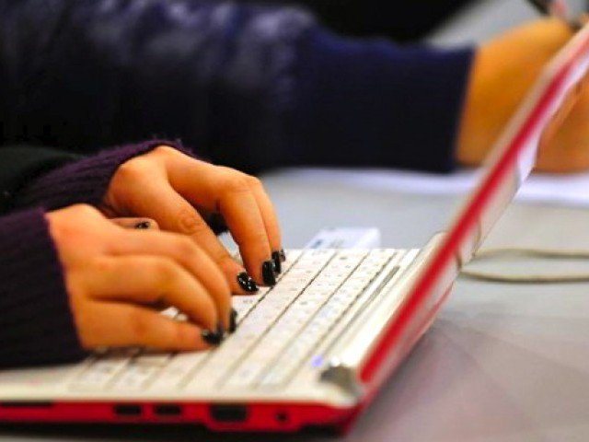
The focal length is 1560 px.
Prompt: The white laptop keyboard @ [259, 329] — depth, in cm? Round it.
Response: 82 centimetres

